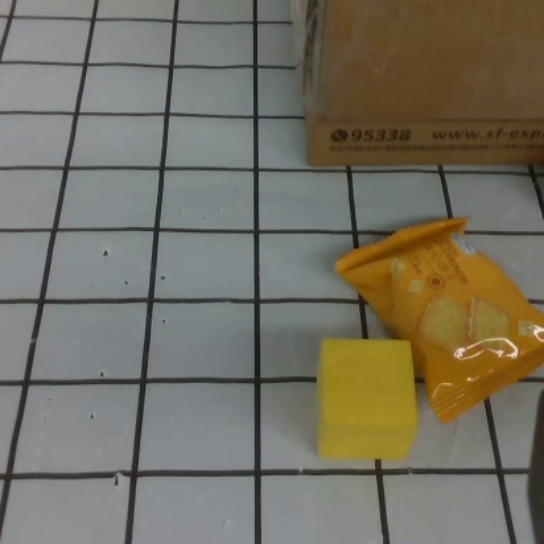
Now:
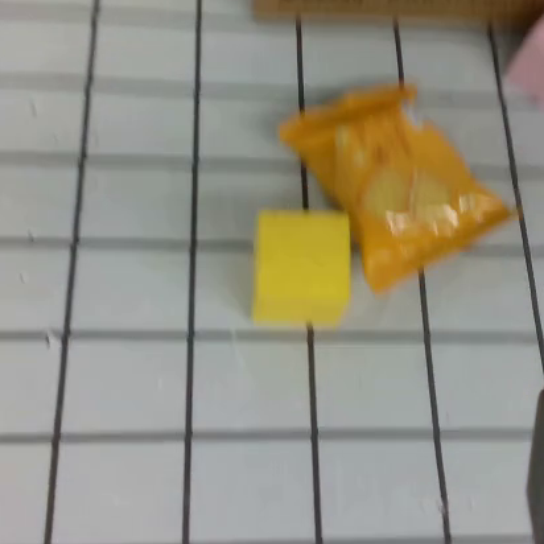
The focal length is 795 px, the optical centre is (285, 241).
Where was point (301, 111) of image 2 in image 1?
[355, 246]
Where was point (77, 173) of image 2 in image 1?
[146, 314]
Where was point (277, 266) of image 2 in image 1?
[344, 394]
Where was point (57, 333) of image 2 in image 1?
[126, 474]
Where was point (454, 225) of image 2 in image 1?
[516, 349]
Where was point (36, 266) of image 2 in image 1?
[106, 404]
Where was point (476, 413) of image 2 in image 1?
out of view
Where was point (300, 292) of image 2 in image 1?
[367, 420]
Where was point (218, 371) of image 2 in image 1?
[287, 508]
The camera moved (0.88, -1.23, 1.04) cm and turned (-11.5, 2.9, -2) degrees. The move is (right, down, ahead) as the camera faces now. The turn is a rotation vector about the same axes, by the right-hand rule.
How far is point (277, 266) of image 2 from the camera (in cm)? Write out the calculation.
In image 1: (344, 394)
Lens distortion: small
With the camera's turn undone = (344, 394) rotated by (11.5, -2.9, 2) degrees = (300, 234)
Parallax in y = 234 - 266 = -32 px
Pixels from centre = 234 - 241 = -7 px
Depth = (focal length * move down - pixels from centre * move ahead) / parallax = (795 * (-1.23) - (-7) * 1.04) / (-32) = (-977.85 - (-7.28)) / (-32) = -970.57 / (-32) = 30.3 cm
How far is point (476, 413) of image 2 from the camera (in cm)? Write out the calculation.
In image 1: out of view, so can't triangulate
Depth ~ 32.6 cm
